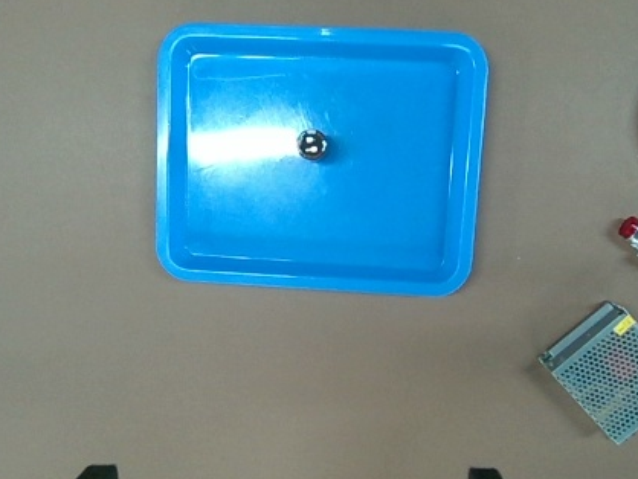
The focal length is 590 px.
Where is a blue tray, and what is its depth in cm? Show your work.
Position in the image: (374, 214)
Edge pixels: (157, 149), (480, 166)
Apparent span = √((480 − 157)² + (166 − 149)²) = 323 px
Actual span ≈ 33.5 cm
Distance = focal length × actual span ÷ apparent span = 590 × 33.5 ÷ 323 = 61.2 cm
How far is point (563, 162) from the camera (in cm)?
62.0
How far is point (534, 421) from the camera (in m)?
0.665
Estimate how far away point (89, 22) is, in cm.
62.7
